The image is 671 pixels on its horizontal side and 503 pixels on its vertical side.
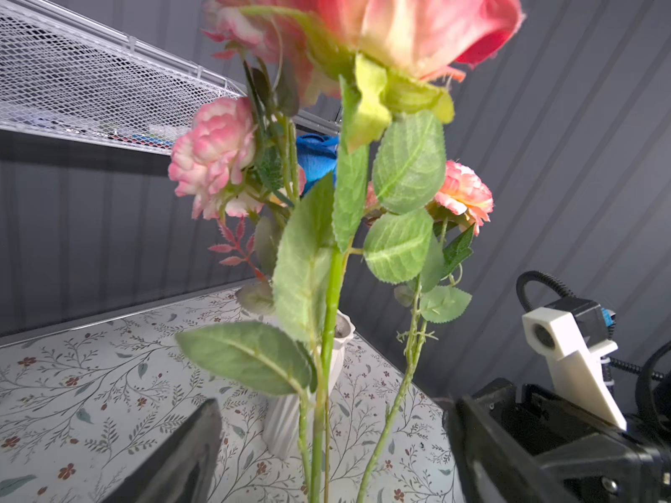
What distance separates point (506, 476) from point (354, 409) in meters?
0.585

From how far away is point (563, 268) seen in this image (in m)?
0.563

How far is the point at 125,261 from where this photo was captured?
0.570 m

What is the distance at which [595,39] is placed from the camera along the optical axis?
0.499 metres

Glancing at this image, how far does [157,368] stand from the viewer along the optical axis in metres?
0.509

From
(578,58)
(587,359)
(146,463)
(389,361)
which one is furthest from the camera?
(389,361)

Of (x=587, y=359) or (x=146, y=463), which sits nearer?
(x=146, y=463)

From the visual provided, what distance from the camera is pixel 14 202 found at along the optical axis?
16.21 inches

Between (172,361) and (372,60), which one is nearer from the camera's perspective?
(372,60)

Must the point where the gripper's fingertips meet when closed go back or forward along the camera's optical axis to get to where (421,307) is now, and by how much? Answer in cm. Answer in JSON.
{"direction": "forward", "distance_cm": 14.7}

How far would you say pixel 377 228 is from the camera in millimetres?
121

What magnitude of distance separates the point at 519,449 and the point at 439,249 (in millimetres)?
179

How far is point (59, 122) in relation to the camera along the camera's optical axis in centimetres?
32.8

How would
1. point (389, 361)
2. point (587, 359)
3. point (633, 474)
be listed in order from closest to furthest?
point (633, 474), point (587, 359), point (389, 361)

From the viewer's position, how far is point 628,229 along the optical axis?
0.502 meters

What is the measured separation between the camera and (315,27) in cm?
8.5

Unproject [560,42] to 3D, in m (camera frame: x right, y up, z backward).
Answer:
(0.420, 0.366, -0.528)

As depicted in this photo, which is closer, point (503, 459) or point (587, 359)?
point (503, 459)

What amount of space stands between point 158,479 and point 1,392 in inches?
22.18

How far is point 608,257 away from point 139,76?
0.833 m

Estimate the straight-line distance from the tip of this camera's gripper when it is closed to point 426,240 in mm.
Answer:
77

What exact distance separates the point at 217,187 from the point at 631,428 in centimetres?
33.7

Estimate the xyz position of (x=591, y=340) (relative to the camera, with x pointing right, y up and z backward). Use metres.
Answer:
(0.196, -0.064, -0.215)

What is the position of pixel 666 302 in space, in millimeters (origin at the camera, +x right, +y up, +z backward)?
(572, -82, -485)

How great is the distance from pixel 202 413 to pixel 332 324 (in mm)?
52

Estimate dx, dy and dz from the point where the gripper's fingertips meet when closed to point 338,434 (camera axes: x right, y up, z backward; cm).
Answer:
(0.7, -27.1, -43.7)

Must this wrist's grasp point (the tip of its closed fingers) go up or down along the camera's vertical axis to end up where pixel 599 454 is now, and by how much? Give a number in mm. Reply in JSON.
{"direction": "down", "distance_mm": 68}
